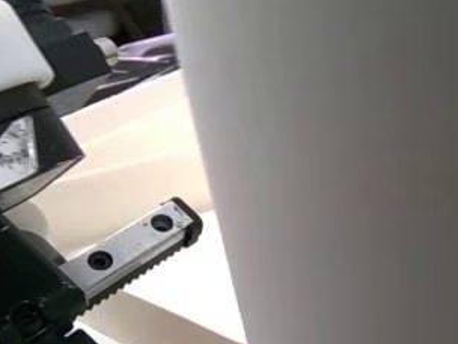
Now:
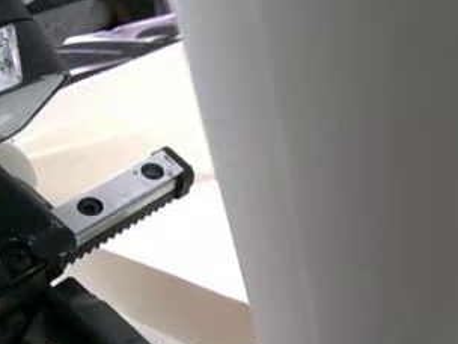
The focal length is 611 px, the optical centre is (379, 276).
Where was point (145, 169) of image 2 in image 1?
[155, 221]
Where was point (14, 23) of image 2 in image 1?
[31, 113]
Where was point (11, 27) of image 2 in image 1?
[28, 118]
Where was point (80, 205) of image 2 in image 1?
[91, 259]
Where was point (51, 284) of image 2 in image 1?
[62, 338]
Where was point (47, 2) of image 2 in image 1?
[63, 83]
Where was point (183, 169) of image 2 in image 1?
[192, 220]
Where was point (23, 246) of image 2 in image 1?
[34, 308]
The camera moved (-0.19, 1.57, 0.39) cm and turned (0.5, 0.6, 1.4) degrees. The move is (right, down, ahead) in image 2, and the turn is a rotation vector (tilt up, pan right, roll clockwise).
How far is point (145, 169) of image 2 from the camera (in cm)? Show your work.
Match in image 1: (155, 221)
Lens distortion: small
Corrected for the turn = (155, 221) rotated by (-0.5, -0.6, -1.4) degrees = (147, 232)
Shift in y = 232 - 169 = 63 px
Pixels from centre = 232 - 276 = -44 px
Depth = (focal length * move down - pixels from centre * move ahead) / shift = (611 * 1.57 - (-44) * 0.39) / 63 = (959.27 - (-17.16)) / 63 = 976.43 / 63 = 15.5 cm
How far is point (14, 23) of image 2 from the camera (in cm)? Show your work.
Match in image 1: (31, 113)
Lens distortion: small
Corrected for the turn = (31, 113) rotated by (-0.5, -0.6, -1.4) degrees = (19, 126)
Shift in y = 126 - 23 = 103 px
Pixels from centre = 126 - 276 = -150 px
Depth = (focal length * move down - pixels from centre * move ahead) / shift = (611 * 1.57 - (-150) * 0.39) / 103 = (959.27 - (-58.5)) / 103 = 1017.77 / 103 = 9.9 cm
